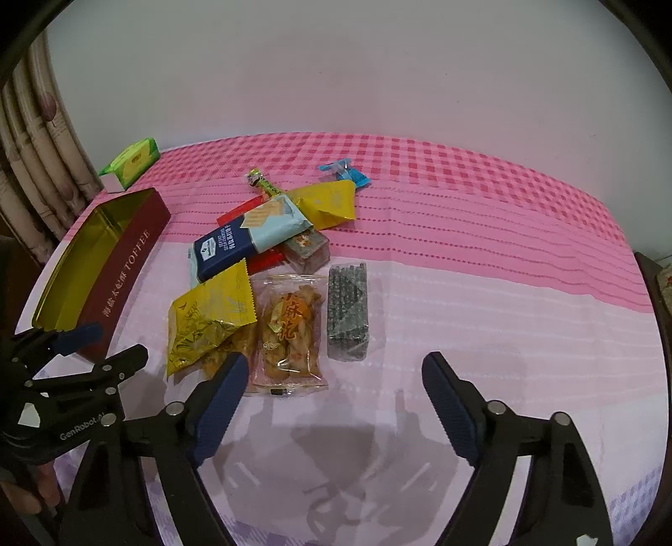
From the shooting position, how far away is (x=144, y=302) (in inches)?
8.85

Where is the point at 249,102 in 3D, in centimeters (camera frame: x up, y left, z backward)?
(34.1, 15.7, -37.8)

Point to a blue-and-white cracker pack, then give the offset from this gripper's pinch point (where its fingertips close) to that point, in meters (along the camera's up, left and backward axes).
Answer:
(248, 240), offset (0.075, 0.075, -0.083)

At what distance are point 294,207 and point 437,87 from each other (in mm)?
312

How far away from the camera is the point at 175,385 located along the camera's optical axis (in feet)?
0.571

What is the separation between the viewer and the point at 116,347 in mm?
194

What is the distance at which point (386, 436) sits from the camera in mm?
148

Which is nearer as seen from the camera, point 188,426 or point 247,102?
point 188,426

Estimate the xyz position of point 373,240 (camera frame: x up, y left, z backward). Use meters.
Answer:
(0.043, -0.039, -0.247)

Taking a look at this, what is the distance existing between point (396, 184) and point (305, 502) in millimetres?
334

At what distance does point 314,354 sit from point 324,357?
0.017 metres

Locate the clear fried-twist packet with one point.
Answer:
[290,332]

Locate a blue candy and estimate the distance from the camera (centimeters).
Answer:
(347,172), 28.2 centimeters

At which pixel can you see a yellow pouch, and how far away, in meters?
(210, 319), 0.165 meters

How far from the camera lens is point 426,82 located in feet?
0.942

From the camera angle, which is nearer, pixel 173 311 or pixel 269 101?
pixel 173 311

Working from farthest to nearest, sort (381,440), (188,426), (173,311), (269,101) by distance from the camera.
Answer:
(269,101) > (173,311) > (381,440) > (188,426)

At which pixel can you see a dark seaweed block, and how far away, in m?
(349, 311), 0.165 m

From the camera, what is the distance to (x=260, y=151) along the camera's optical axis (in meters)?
0.385

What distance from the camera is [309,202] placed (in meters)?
0.251

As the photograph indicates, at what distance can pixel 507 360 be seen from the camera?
167 millimetres

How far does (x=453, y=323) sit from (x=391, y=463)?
0.117 m
